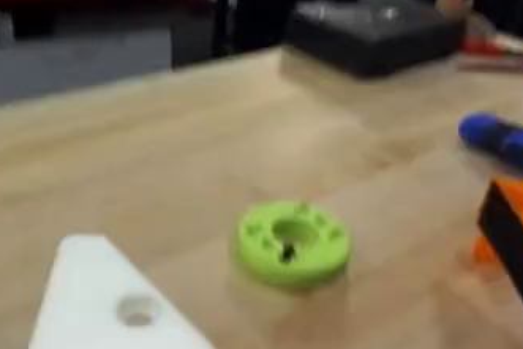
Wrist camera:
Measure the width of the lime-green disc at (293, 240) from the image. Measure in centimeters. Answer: Approx. 8.7 centimeters
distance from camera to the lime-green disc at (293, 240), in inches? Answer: Approx. 18.2 inches
